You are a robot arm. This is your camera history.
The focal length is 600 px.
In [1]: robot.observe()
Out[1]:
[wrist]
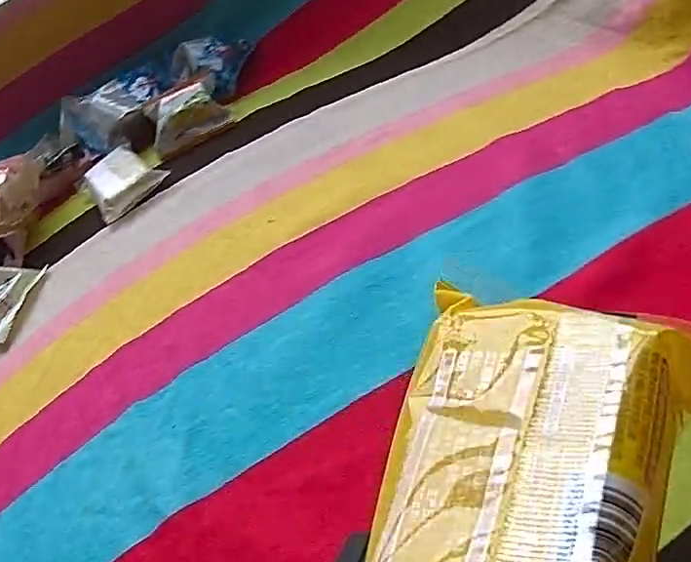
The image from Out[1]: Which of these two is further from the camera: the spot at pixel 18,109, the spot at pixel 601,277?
The spot at pixel 18,109
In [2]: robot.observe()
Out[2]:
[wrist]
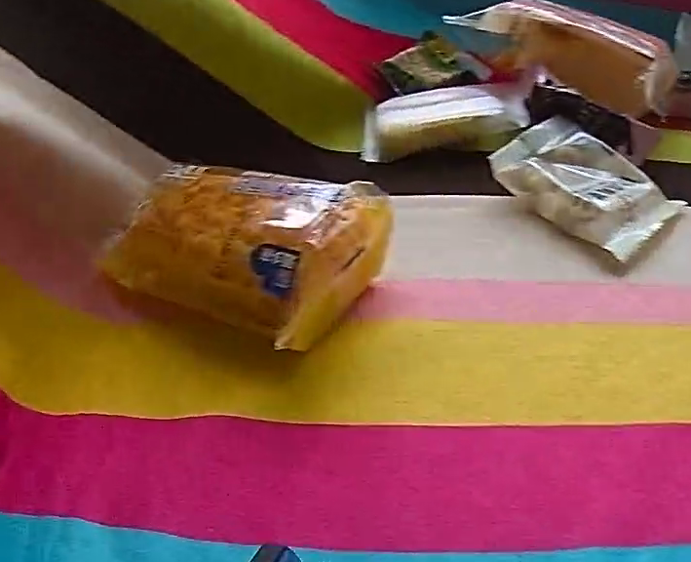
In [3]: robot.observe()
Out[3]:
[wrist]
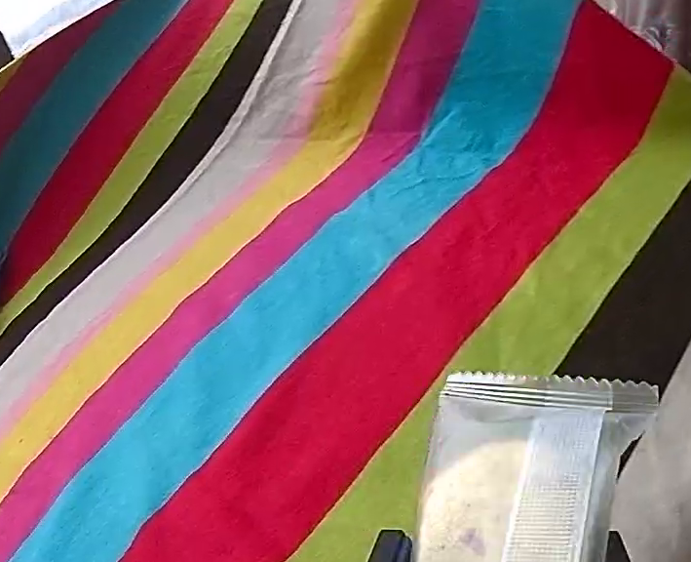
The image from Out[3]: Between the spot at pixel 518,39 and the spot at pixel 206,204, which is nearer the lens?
The spot at pixel 518,39
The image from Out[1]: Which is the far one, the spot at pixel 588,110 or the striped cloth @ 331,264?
The spot at pixel 588,110
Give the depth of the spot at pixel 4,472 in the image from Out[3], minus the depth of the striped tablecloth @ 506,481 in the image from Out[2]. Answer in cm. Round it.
15 cm
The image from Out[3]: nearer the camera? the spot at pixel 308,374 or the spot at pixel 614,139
The spot at pixel 308,374
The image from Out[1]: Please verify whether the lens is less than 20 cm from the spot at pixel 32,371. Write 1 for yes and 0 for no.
0
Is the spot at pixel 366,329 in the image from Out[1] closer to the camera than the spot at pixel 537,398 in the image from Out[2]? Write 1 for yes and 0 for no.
0
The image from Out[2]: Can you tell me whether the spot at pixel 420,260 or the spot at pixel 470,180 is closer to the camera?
The spot at pixel 420,260
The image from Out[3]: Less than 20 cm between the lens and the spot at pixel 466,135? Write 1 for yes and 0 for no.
0
